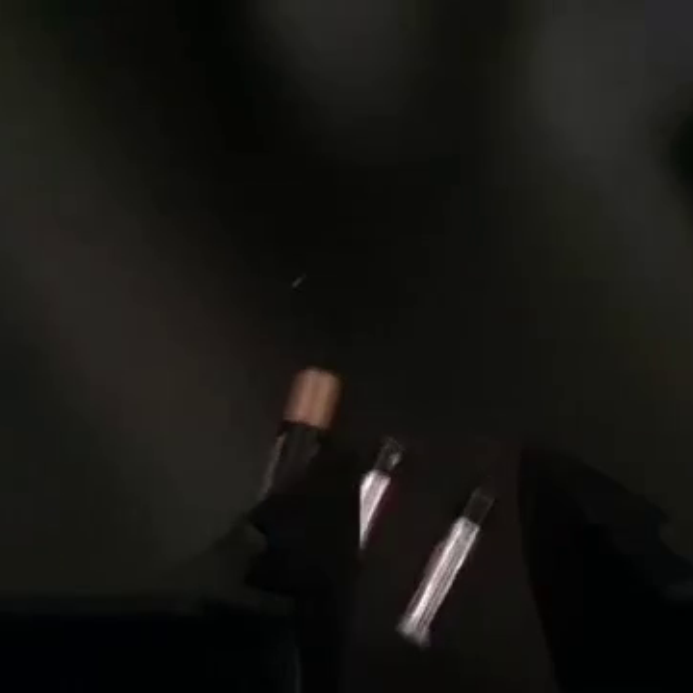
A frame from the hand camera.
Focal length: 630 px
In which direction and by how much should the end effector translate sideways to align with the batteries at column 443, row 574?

Right: 9 mm

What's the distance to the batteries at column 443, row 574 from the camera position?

172 mm

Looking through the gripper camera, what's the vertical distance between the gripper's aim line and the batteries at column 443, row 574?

Down: 62 mm

